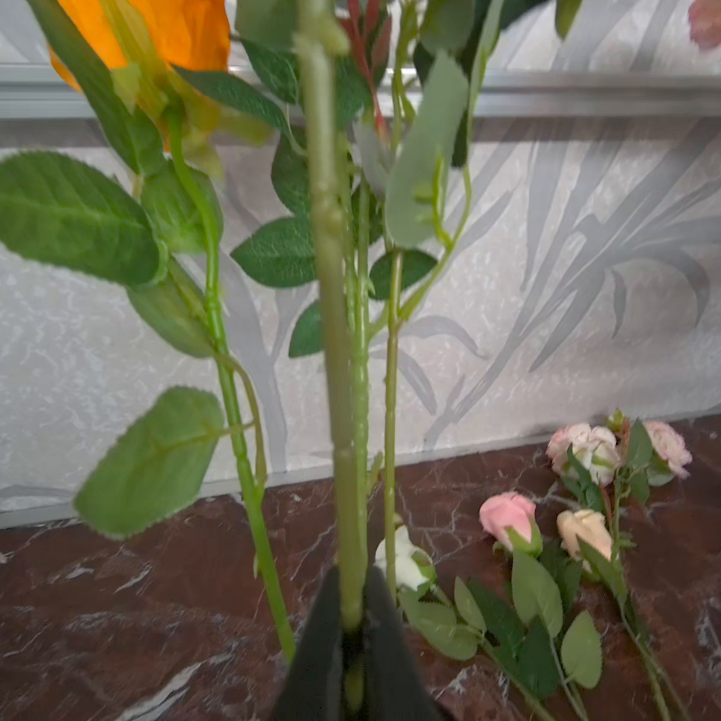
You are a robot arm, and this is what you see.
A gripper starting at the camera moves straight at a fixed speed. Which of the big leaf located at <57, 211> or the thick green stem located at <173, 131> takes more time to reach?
The thick green stem.
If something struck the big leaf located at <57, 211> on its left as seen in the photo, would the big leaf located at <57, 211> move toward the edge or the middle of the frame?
The middle.
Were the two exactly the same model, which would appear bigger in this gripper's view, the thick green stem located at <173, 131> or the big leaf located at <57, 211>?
The big leaf.
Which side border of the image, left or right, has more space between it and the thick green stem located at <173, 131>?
Right.
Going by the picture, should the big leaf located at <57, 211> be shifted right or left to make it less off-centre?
Right.
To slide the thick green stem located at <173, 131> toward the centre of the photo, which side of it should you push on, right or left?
Left.
